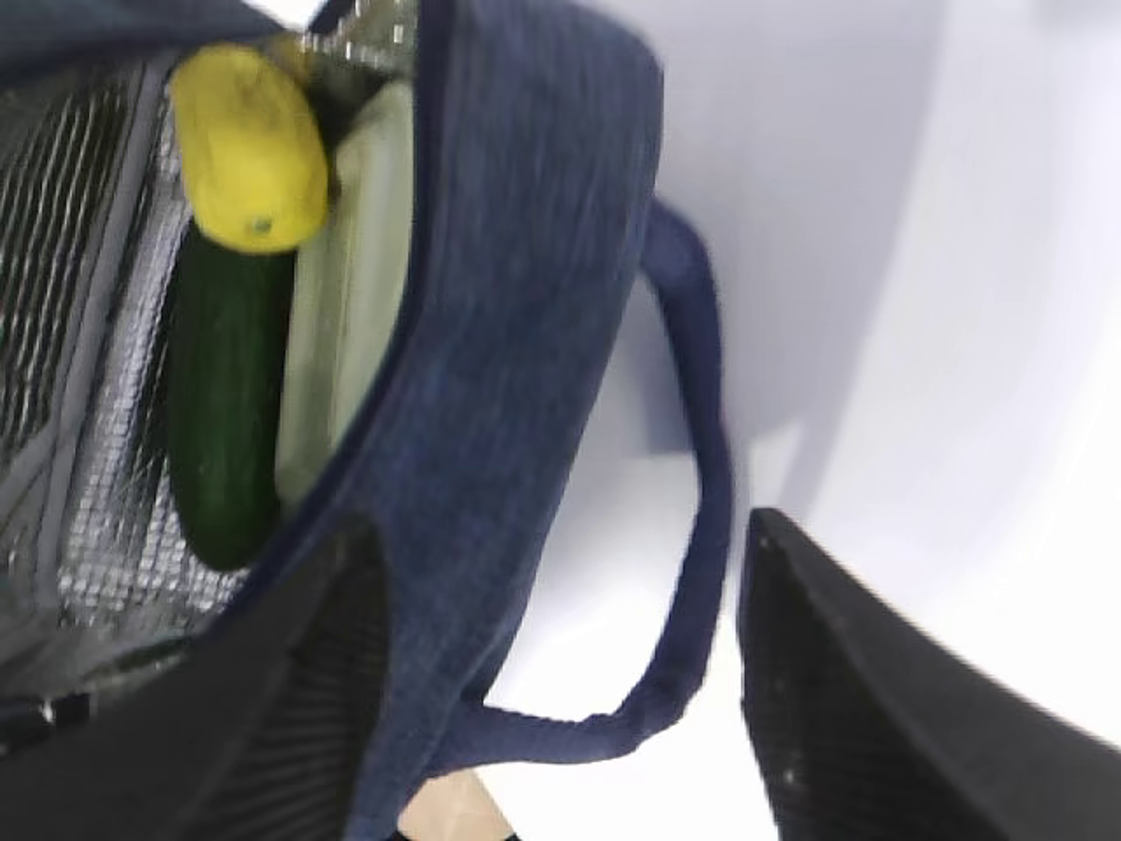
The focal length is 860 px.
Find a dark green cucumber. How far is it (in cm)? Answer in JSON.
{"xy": [225, 412], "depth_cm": 30.4}
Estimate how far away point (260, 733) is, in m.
0.072
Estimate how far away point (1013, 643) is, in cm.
18.7
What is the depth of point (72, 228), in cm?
32.6
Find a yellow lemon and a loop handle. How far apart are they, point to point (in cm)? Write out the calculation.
Yellow lemon: pixel (256, 151), depth ≈ 25.5 cm
Loop handle: pixel (701, 456), depth ≈ 24.7 cm
Gap across the image ≈ 15.8 cm
Depth gap = 25.5 − 24.7 = 0.8 cm
Straight-line distance = √(gap across the image² + depth gap²) = √(15.8² + 0.8²) = 15.8 cm
